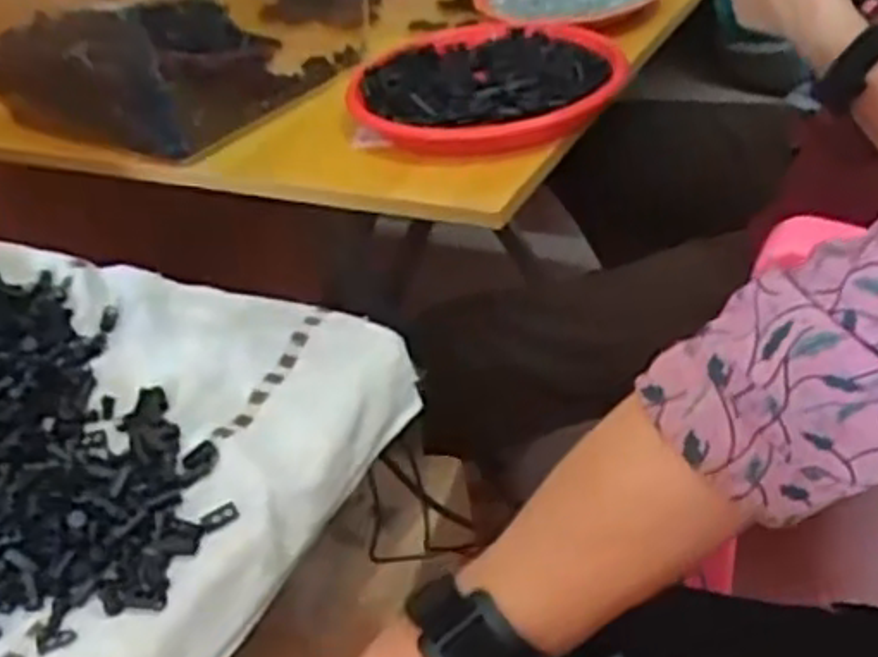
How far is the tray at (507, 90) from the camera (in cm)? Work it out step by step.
Edges: (350, 85), (625, 85)
True size: about 24.4 cm
Apparent size = 625 - 350 = 275 px
Focal length: about 1000 px
Distance = focal length * true size / apparent size = 1000 * 24.4 / 275 = 88.7 cm
